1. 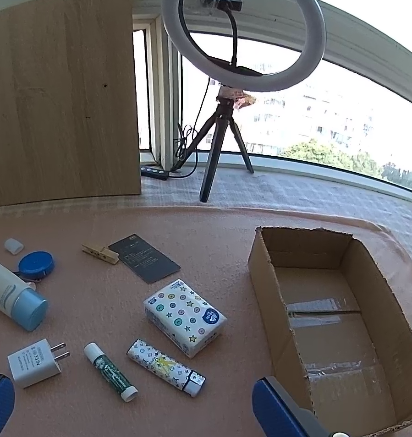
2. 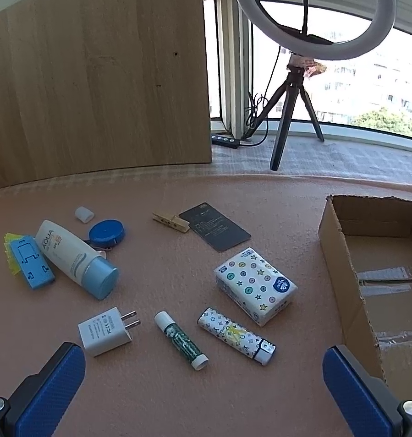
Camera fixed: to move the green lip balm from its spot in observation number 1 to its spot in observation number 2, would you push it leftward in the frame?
no
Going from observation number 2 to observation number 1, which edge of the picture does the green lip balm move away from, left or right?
right
